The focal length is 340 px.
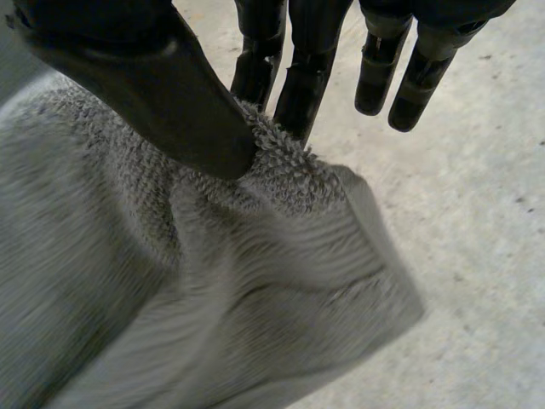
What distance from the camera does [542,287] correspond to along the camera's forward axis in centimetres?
52.5

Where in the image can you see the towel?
(171,282)

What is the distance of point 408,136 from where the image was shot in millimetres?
647

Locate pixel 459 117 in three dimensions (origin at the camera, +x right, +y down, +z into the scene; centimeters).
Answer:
(36.7, -16.4, 64.4)

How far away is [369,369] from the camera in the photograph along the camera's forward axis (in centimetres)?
53.0

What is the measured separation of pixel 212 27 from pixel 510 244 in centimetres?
74.8

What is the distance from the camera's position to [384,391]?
0.519 meters

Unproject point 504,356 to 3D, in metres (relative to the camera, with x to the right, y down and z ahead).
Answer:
(0.359, 0.237, 0.508)

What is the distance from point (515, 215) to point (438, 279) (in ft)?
0.574

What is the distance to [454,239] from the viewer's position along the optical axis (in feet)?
1.880

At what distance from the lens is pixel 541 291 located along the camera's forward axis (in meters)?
0.524

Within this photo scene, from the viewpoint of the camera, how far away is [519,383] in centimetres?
49.4

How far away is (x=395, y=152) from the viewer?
0.639 metres

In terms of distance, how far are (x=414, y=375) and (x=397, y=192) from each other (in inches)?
11.90

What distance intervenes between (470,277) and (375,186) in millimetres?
218
